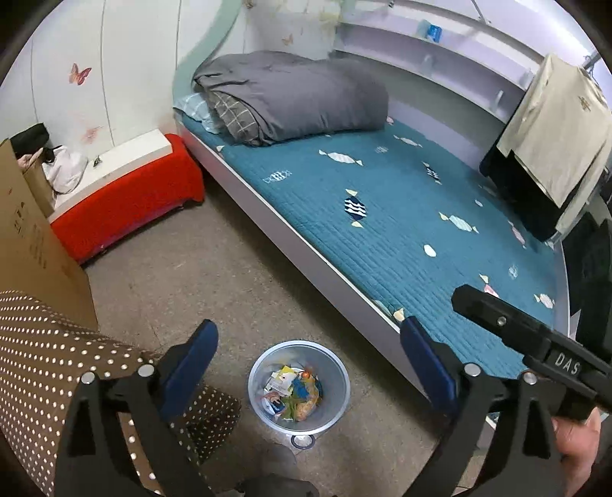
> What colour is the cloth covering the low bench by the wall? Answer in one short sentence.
The cloth is red.
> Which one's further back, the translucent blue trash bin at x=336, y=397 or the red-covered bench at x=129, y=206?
the red-covered bench
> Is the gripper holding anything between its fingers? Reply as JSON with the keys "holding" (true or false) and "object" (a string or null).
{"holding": false, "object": null}
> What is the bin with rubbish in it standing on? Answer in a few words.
On the floor
